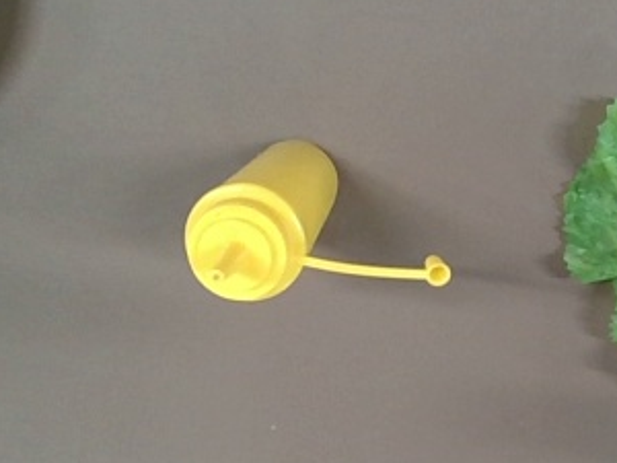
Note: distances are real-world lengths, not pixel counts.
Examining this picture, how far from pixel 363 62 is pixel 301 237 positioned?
14.9 centimetres

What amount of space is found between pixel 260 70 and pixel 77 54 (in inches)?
3.89

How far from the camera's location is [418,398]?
0.475 meters

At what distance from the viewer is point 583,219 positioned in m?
0.428

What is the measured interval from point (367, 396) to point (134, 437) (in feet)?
0.501

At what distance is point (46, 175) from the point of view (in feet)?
1.575

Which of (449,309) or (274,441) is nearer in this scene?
(449,309)

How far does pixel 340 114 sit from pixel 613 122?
0.144 meters

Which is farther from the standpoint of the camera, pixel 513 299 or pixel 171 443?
pixel 171 443

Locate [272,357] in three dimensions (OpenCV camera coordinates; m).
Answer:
(-0.021, 0.076, 0.484)

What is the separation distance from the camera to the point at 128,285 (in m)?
0.488

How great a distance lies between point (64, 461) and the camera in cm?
52.7

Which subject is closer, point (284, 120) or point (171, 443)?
point (284, 120)

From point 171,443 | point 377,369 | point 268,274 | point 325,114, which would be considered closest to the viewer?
point 268,274

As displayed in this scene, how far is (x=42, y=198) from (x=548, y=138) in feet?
0.942

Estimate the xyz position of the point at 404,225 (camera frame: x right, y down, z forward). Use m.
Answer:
(0.055, -0.003, 0.451)

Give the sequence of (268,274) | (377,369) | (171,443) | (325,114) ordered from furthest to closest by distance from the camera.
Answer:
(171,443) → (377,369) → (325,114) → (268,274)

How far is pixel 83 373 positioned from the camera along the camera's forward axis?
1.668ft

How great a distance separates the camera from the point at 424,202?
0.446 meters

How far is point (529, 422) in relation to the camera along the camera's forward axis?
1.530 ft

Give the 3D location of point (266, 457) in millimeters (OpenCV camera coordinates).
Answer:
(-27, 144, 502)

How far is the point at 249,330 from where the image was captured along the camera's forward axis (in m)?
0.482

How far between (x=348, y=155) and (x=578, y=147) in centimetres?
12.6
